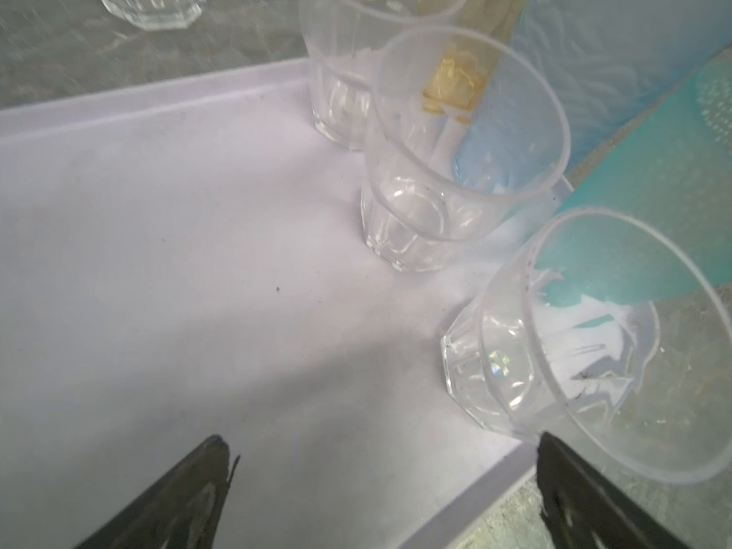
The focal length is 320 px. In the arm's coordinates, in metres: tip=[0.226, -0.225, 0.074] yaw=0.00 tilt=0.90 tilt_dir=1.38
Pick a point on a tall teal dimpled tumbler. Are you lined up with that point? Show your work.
Tall teal dimpled tumbler: pixel (730, 167)
Going straight down, the gripper lands at: (346, 438)
Gap right in the picture ≈ 0.106 m
Gap up in the picture ≈ 0.079 m
Picture right, in the arm's axes = (cos(yaw), sin(yaw)) = (cos(0.00), sin(0.00)) = (1.000, 0.000)
Picture up, in the arm's axes = (-sin(yaw), cos(yaw)) = (0.000, 1.000)
Move = gap right * picture right + gap up * picture up = 0.106 * (1.000, 0.000) + 0.079 * (0.000, 1.000) = (0.106, 0.079) m
Goal = tip + move = (0.226, -0.225) + (0.106, 0.079) = (0.332, -0.146) m
Length of the move = sqrt(0.106^2 + 0.079^2) = 0.132 m
Lined up (within 0.02 m)? 0.132 >= 0.02, so no
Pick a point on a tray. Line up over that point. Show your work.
Tray: pixel (164, 298)
Going straight down, the gripper lands at: (346, 438)
Gap right in the picture ≈ -0.093 m
Gap up in the picture ≈ 0.060 m
Picture right, in the arm's axes = (cos(yaw), sin(yaw)) = (cos(0.00), sin(0.00)) = (1.000, 0.000)
Picture up, in the arm's axes = (-sin(yaw), cos(yaw)) = (0.000, 1.000)
Move = gap right * picture right + gap up * picture up = -0.093 * (1.000, 0.000) + 0.060 * (0.000, 1.000) = (-0.093, 0.060) m
Goal = tip + move = (0.226, -0.225) + (-0.093, 0.060) = (0.133, -0.165) m
Length of the move = sqrt((-0.093)^2 + 0.060^2) = 0.111 m
Lined up before the move (within 0.02 m)? 0.111 >= 0.02, so no
